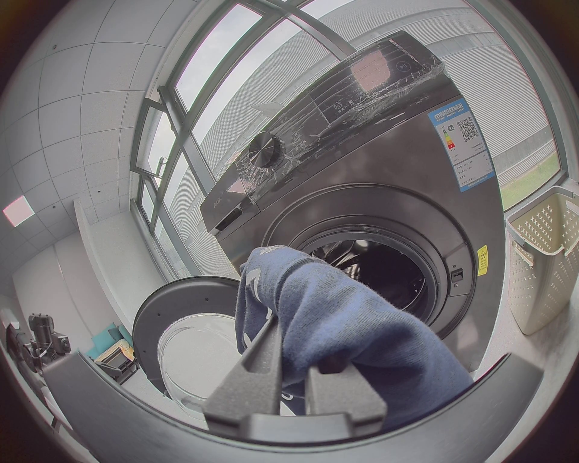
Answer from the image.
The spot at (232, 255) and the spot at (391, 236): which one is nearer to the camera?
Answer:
the spot at (391, 236)
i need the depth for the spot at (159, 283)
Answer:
273.4 cm
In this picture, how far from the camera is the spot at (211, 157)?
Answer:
135.3 cm
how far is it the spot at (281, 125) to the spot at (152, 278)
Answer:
405.2 cm
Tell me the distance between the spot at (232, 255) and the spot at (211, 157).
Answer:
136.9 cm
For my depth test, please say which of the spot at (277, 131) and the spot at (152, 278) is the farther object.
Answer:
the spot at (152, 278)
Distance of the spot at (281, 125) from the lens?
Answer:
21.8 cm
